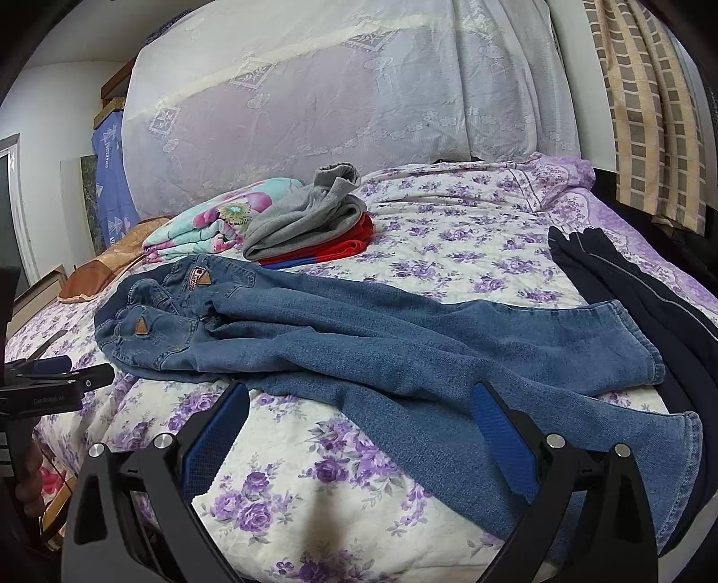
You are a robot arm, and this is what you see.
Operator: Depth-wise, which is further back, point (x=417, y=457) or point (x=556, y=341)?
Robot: point (x=556, y=341)
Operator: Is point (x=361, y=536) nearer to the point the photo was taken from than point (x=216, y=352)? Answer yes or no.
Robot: yes
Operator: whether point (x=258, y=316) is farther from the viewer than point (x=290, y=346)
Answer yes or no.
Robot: yes
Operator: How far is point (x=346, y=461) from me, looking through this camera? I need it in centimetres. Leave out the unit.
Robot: 14.9
